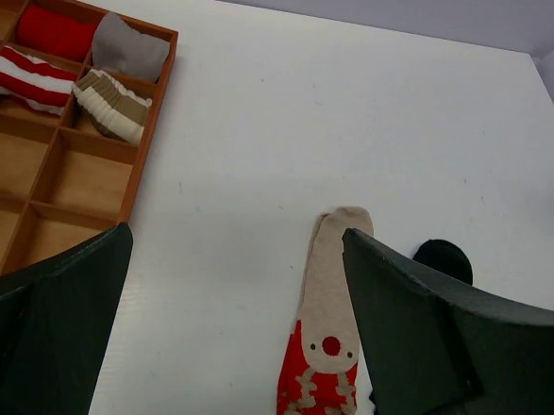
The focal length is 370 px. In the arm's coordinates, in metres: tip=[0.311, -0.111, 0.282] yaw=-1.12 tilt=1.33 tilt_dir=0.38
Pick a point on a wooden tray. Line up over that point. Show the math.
Wooden tray: at (150, 123)
Going straight down, the gripper lands at: (170, 313)
Gap right in the picture: about -0.046 m
Gap up in the picture: about 0.194 m
Picture right, in the arm's axes = (cos(yaw), sin(yaw)) = (cos(-1.12), sin(-1.12)) = (0.436, -0.900)
Picture up, in the arm's axes = (-sin(yaw), cos(yaw)) = (0.900, 0.436)
Move = gap right * picture right + gap up * picture up = -0.046 * (0.436, -0.900) + 0.194 * (0.900, 0.436) = (0.155, 0.126) m
Target = tip + move = (0.311, -0.111) + (0.155, 0.126) = (0.466, 0.015) m
Distance to move = sqrt(0.155^2 + 0.126^2) = 0.200 m
Already lined up (within 0.02 m)? 0.200 >= 0.02, so no
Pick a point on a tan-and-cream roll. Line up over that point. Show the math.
Tan-and-cream roll: at (112, 104)
Going straight down, the gripper lands at: (170, 313)
Gap right in the picture: about -0.089 m
Gap up in the picture: about 0.207 m
Picture right, in the arm's axes = (cos(yaw), sin(yaw)) = (cos(-1.12), sin(-1.12)) = (0.436, -0.900)
Picture up, in the arm's axes = (-sin(yaw), cos(yaw)) = (0.900, 0.436)
Move = gap right * picture right + gap up * picture up = -0.089 * (0.436, -0.900) + 0.207 * (0.900, 0.436) = (0.147, 0.170) m
Target = tip + move = (0.311, -0.111) + (0.147, 0.170) = (0.458, 0.059) m
Distance to move = sqrt(0.147^2 + 0.170^2) = 0.225 m
Already lined up (within 0.02 m)? 0.225 >= 0.02, so no
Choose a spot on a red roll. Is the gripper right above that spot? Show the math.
Red roll: at (56, 31)
Going straight down, the gripper lands at: (170, 313)
Gap right in the picture: about -0.166 m
Gap up in the picture: about 0.296 m
Picture right, in the arm's axes = (cos(yaw), sin(yaw)) = (cos(-1.12), sin(-1.12)) = (0.436, -0.900)
Picture up, in the arm's axes = (-sin(yaw), cos(yaw)) = (0.900, 0.436)
Move = gap right * picture right + gap up * picture up = -0.166 * (0.436, -0.900) + 0.296 * (0.900, 0.436) = (0.194, 0.278) m
Target = tip + move = (0.311, -0.111) + (0.194, 0.278) = (0.505, 0.167) m
Distance to move = sqrt(0.194^2 + 0.278^2) = 0.339 m
Lined up (within 0.02 m)? 0.339 >= 0.02, so no
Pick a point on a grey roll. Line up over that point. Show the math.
Grey roll: at (129, 47)
Going straight down, the gripper lands at: (170, 313)
Gap right in the picture: about -0.082 m
Gap up in the picture: about 0.278 m
Picture right, in the arm's axes = (cos(yaw), sin(yaw)) = (cos(-1.12), sin(-1.12)) = (0.436, -0.900)
Picture up, in the arm's axes = (-sin(yaw), cos(yaw)) = (0.900, 0.436)
Move = gap right * picture right + gap up * picture up = -0.082 * (0.436, -0.900) + 0.278 * (0.900, 0.436) = (0.214, 0.195) m
Target = tip + move = (0.311, -0.111) + (0.214, 0.195) = (0.525, 0.084) m
Distance to move = sqrt(0.214^2 + 0.195^2) = 0.290 m
Already lined up (within 0.02 m)? 0.290 >= 0.02, so no
